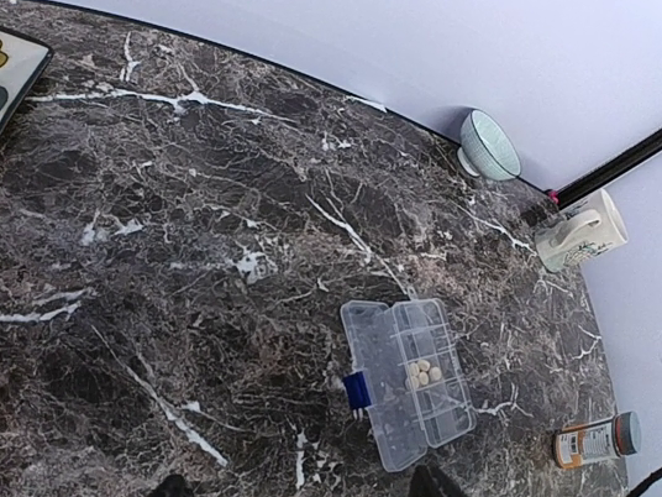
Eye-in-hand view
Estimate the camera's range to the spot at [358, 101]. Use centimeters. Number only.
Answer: 50.0
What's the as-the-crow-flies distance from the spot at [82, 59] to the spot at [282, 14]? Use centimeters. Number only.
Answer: 21.5
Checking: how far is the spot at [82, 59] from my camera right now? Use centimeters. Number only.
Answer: 29.1
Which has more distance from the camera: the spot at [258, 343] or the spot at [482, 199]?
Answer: spot at [482, 199]
